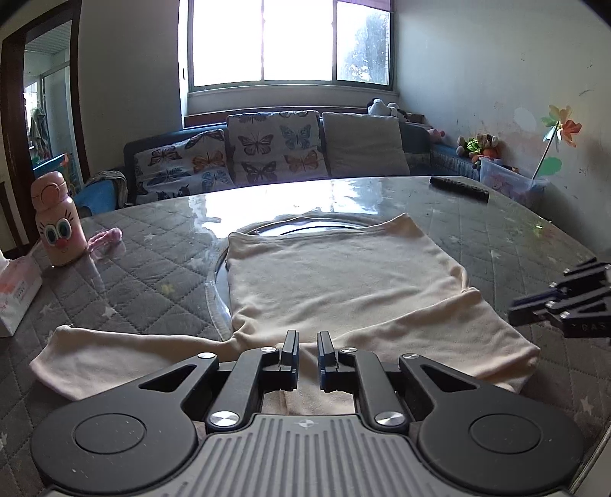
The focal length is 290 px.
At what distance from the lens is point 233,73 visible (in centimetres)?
212.8

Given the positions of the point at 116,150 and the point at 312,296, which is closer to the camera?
the point at 312,296

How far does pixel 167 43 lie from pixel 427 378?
2.200 metres

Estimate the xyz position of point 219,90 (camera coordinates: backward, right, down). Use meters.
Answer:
(-2.065, -0.796, -1.577)

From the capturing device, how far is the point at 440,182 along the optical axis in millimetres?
654

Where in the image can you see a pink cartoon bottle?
(57, 218)

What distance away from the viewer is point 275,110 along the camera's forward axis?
2.059 metres

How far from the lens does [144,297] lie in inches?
11.44

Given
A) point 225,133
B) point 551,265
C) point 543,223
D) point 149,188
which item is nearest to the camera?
point 551,265

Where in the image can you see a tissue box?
[15, 290]

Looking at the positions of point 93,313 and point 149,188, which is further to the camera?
point 149,188

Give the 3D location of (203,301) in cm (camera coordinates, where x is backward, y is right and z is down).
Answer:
(-28.9, -11.3, 3.6)

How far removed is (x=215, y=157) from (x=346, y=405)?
174.3cm

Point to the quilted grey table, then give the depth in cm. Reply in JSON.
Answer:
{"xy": [153, 267], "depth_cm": 34.2}

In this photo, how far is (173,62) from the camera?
1384 millimetres

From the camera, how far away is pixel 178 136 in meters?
1.580

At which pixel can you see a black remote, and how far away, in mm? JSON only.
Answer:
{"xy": [458, 187], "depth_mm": 633}

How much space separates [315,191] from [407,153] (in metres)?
1.761

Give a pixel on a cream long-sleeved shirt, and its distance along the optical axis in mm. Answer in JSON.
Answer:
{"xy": [336, 279], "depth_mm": 327}

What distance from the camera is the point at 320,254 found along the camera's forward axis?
0.372 meters

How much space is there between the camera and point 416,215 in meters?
0.489

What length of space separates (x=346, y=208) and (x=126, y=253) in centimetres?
38.3
